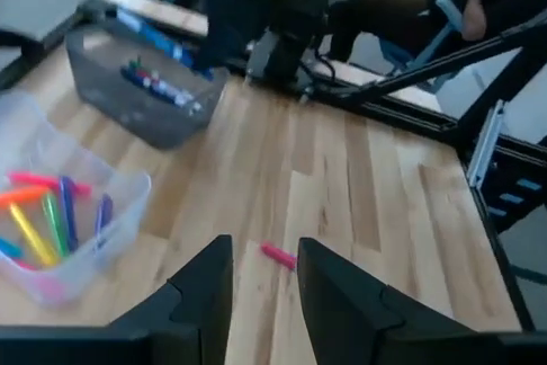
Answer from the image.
TCP lateral offset to the pink marker located at 19,177: 10 inches to the left
remaining end effector advance to the pink marker located at 19,177: 11 inches
